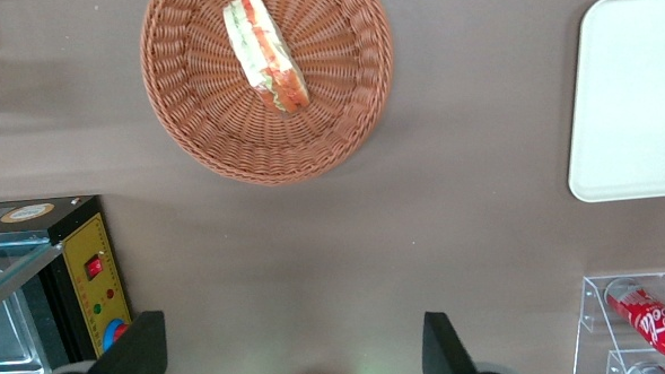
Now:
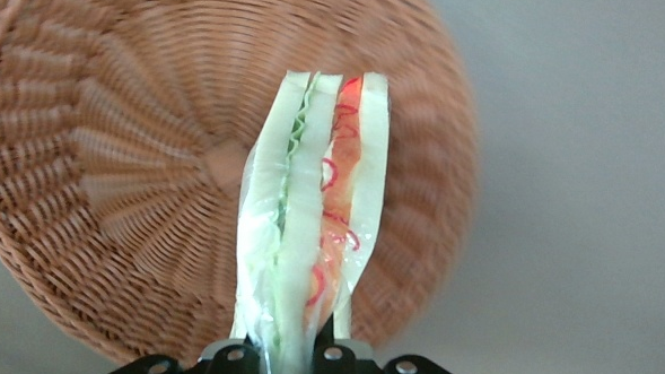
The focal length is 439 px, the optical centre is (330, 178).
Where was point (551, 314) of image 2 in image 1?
[470, 81]
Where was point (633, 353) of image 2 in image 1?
[524, 85]
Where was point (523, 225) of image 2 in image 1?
[432, 38]
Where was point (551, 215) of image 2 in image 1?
[445, 26]
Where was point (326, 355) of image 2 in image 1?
on the gripper
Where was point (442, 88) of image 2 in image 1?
out of view
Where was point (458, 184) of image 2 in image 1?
[379, 22]
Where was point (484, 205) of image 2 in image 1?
[407, 35]
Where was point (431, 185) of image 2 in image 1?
[369, 31]
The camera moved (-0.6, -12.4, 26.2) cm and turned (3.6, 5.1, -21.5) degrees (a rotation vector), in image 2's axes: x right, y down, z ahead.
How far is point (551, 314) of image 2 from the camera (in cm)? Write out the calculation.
Match in image 1: (470, 81)
Lens distortion: small
With the camera's turn undone = (470, 81) rotated by (-3.6, -5.1, 21.5) degrees = (448, 160)
Shift in y = 160 - 314 = -154 px
Pixels from centre = 160 - 178 = -18 px
Depth = (focal length * move down - pixels from centre * move ahead) / shift = (439 * (-12.4) - (-18) * 26.2) / (-154) = (-5443.6 - (-471.6)) / (-154) = -4972 / (-154) = 32.3 cm
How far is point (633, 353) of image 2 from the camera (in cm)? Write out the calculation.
Match in image 1: (524, 85)
Lens distortion: small
With the camera's turn undone = (524, 85) rotated by (-3.6, -5.1, 21.5) degrees = (493, 183)
Shift in y = 183 - 353 = -170 px
Pixels from centre = 183 - 178 = 5 px
Depth = (focal length * move down - pixels from centre * move ahead) / shift = (439 * (-12.4) - 5 * 26.2) / (-170) = (-5443.6 - 131) / (-170) = -5574.6 / (-170) = 32.8 cm
